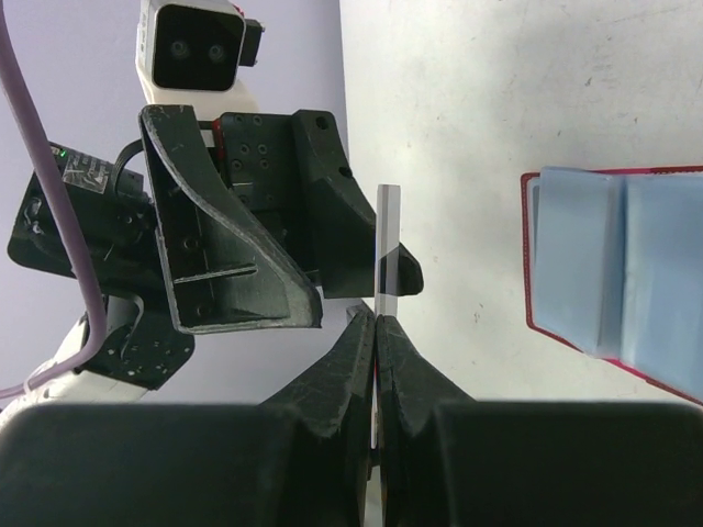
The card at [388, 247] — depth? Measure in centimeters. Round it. 16 cm.
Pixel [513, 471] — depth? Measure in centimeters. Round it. 3 cm.
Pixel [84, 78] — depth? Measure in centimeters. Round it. 64 cm.
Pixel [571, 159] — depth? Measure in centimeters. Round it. 26 cm.
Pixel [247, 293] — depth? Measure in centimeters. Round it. 20 cm.
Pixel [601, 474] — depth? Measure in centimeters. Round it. 3 cm.
